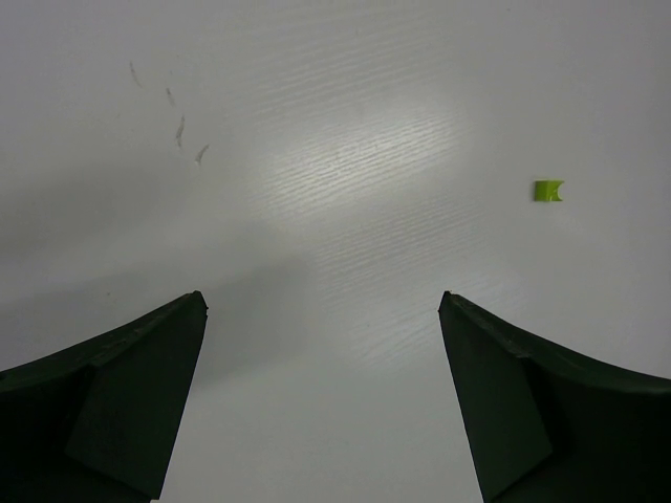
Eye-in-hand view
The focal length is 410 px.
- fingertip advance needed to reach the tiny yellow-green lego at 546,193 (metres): 0.153
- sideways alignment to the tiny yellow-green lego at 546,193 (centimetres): right 16.7
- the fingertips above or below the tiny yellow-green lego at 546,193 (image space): below
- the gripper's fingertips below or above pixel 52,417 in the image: above
